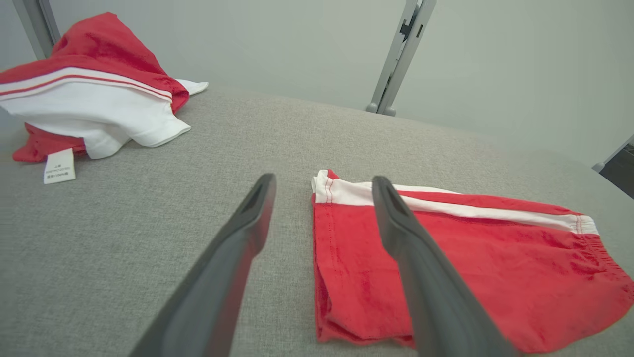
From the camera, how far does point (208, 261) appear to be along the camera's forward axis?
0.064 m

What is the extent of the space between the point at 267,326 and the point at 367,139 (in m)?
0.283

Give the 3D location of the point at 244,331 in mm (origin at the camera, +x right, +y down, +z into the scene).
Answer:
(-50, 112, 164)

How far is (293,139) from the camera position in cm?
33.1

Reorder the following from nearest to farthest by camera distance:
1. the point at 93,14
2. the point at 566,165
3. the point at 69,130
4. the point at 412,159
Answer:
the point at 69,130 → the point at 412,159 → the point at 566,165 → the point at 93,14

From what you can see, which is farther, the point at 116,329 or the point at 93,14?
the point at 93,14

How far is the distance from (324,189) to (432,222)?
0.116m

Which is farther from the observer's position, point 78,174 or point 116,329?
point 78,174

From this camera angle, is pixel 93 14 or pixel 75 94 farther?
pixel 93 14

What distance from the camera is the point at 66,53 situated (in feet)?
0.772

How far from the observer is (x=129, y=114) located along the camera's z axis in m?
0.250

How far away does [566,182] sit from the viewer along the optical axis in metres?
0.417

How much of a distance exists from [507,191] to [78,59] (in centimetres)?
55.4

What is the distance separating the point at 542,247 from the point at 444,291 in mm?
269

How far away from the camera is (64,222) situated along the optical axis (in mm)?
189

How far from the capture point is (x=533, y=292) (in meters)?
0.202

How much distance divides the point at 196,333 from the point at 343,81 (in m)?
0.820

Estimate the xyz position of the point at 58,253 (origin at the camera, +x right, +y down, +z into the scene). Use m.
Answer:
(-0.196, 0.063, 0.172)

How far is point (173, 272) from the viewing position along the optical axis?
7.07 inches

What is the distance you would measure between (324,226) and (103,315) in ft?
0.560

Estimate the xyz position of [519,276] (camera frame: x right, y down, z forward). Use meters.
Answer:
(0.186, 0.097, 0.212)

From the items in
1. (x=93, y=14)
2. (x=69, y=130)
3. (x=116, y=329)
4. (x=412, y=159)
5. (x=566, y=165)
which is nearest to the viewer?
(x=116, y=329)

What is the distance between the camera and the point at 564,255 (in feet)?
0.764
